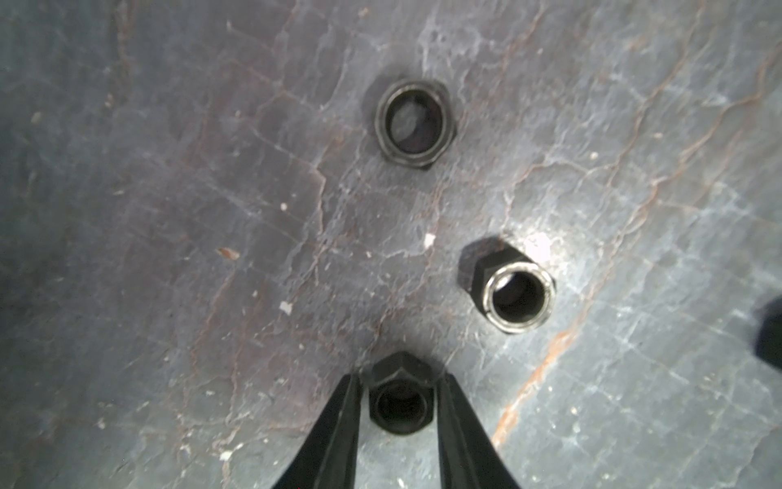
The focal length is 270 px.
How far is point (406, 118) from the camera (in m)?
0.08
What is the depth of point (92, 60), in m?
0.08
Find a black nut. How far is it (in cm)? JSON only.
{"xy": [400, 381], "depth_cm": 8.4}
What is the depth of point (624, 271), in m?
0.09
